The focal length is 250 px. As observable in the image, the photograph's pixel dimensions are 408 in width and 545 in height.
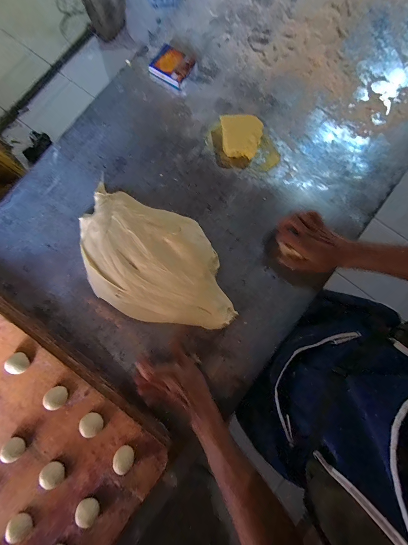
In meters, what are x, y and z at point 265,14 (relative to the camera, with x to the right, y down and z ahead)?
(0.145, -0.604, 0.583)

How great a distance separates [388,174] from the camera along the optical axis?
20.61 inches

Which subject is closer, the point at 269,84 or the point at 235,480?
the point at 235,480

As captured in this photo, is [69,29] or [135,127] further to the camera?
[69,29]

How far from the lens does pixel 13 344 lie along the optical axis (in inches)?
16.88

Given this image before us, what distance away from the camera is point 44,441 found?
1.345 feet

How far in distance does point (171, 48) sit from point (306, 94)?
0.315 m

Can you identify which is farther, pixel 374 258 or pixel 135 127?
pixel 135 127

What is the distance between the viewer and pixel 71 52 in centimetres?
165.0

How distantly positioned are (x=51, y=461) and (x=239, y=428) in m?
0.308

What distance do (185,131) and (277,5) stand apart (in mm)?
393

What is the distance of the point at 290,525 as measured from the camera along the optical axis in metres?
0.341

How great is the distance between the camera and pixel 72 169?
0.531m

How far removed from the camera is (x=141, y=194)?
51.8 cm

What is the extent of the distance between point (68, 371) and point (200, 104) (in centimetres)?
59.3

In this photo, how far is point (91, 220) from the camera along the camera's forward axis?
486 millimetres

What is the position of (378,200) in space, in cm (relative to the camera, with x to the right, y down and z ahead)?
(36.5, -15.0, 51.9)

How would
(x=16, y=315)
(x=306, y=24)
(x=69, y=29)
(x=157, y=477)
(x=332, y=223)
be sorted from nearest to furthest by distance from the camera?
(x=157, y=477)
(x=16, y=315)
(x=332, y=223)
(x=306, y=24)
(x=69, y=29)

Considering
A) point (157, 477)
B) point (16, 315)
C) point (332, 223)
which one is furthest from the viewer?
point (332, 223)

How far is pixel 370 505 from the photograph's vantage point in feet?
0.644

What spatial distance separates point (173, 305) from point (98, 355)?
0.567 ft

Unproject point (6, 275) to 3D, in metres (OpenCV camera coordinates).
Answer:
(-0.397, 0.007, 0.499)

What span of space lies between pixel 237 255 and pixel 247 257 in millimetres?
19
